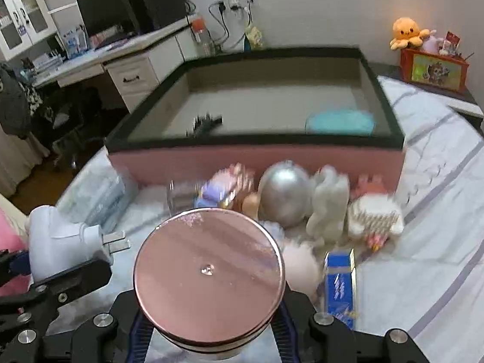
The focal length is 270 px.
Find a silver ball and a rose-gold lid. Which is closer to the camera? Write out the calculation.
Silver ball: pixel (285, 196), depth ≈ 18.5 cm
Rose-gold lid: pixel (209, 274), depth ≈ 8.4 cm
Depths: 8.4 < 18.5
Closer to the camera: rose-gold lid
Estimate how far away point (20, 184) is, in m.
2.106
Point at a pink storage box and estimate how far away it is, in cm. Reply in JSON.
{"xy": [259, 161], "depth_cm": 21.2}
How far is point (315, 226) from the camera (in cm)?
17.2
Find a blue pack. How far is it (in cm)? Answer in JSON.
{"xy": [339, 286], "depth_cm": 14.5}
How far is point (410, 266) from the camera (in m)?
0.145
